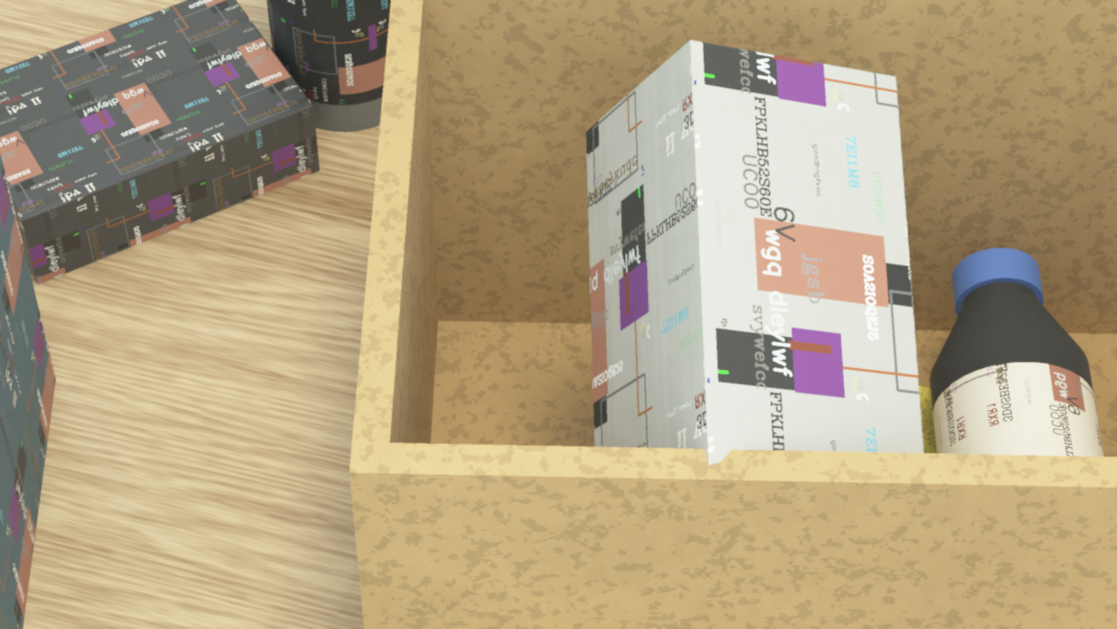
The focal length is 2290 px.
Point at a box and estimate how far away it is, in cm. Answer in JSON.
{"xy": [751, 260], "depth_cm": 62.2}
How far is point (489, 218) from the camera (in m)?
0.80
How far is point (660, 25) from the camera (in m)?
0.73
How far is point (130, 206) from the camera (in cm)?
85.3
